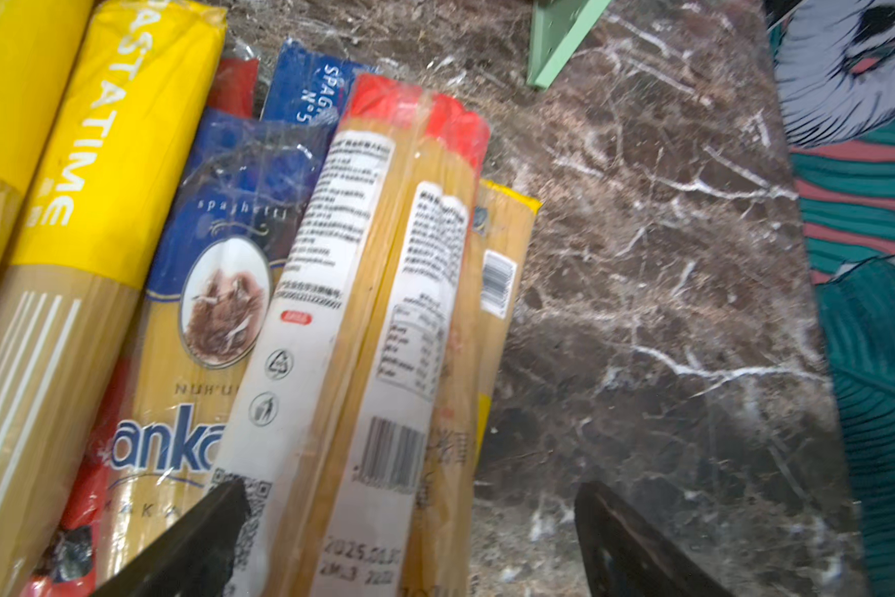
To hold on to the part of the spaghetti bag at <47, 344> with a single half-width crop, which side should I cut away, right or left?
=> right
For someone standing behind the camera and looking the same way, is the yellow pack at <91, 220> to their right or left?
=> left
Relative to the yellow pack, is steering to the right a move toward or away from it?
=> away from
